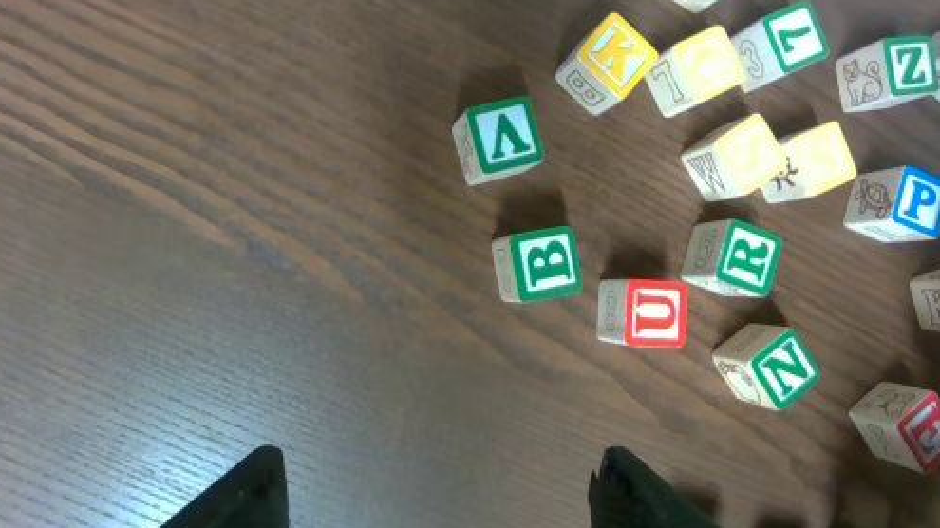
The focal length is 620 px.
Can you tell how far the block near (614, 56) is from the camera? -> Roughly 28.0 cm.
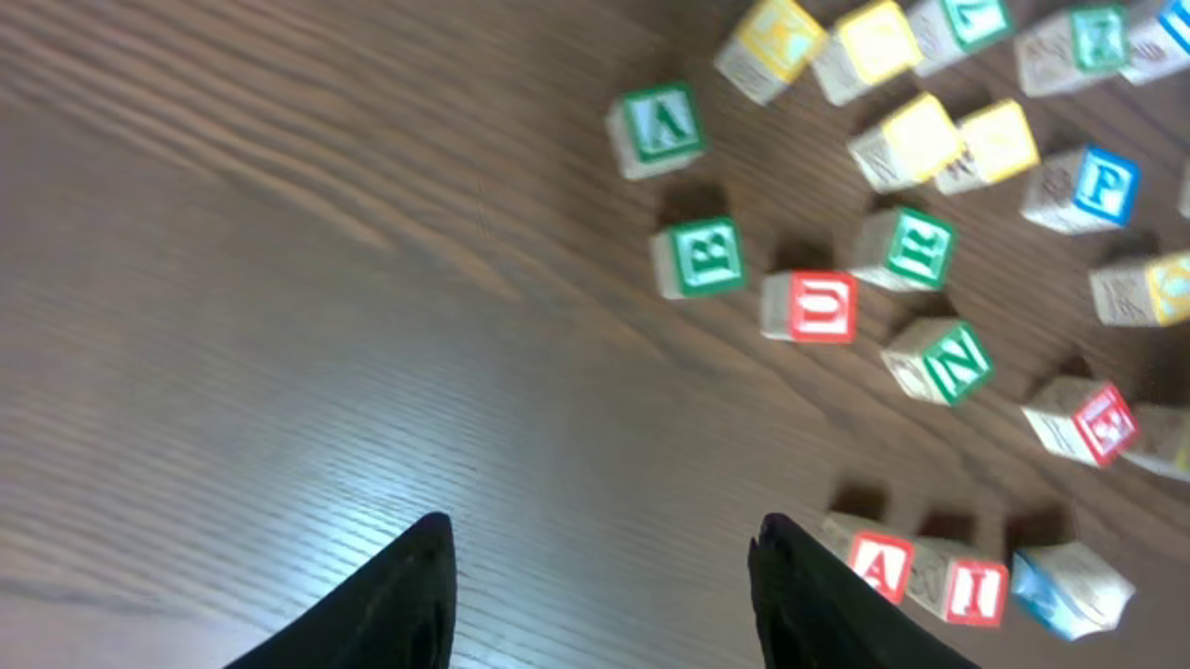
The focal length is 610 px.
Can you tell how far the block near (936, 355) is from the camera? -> Roughly 27.5 cm.
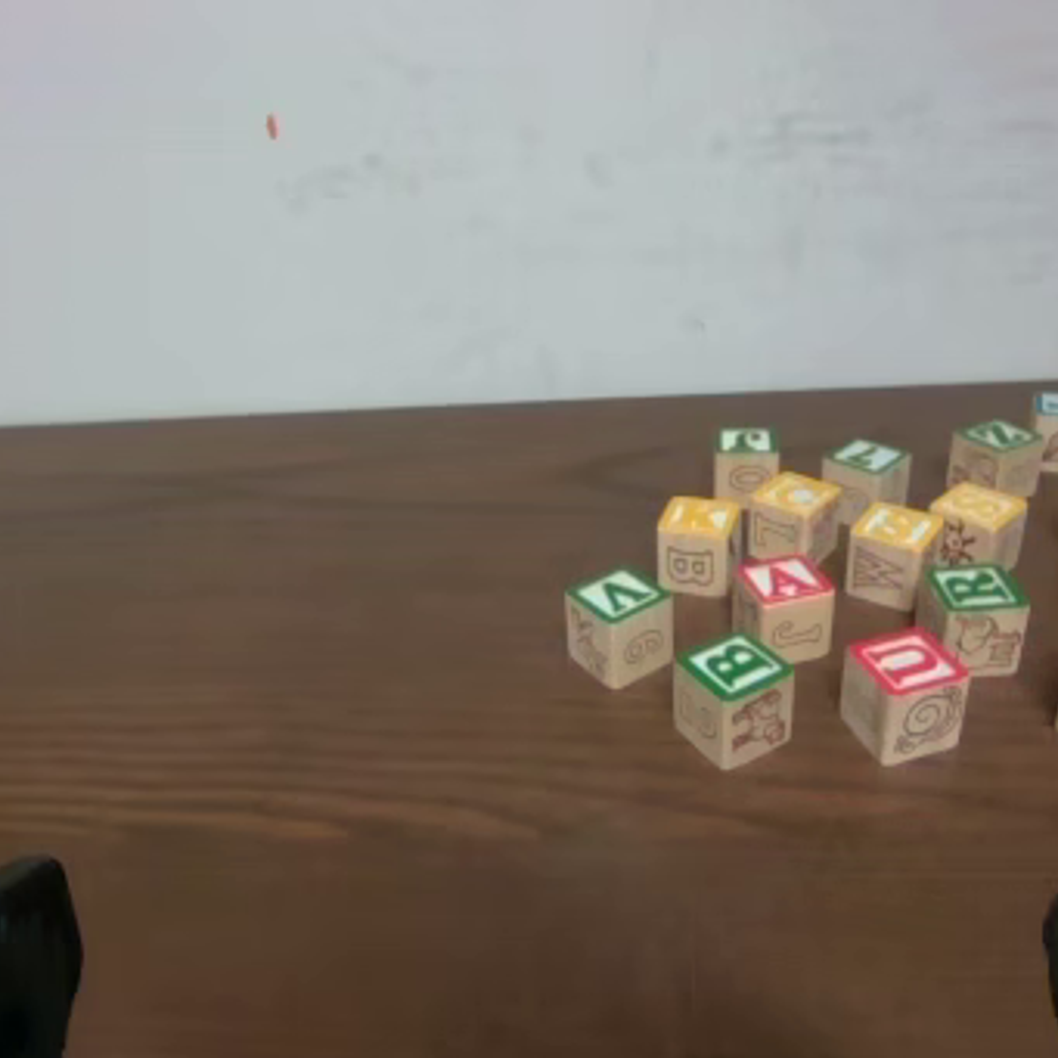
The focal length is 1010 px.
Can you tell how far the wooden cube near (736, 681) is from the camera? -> Roughly 33.0 cm.
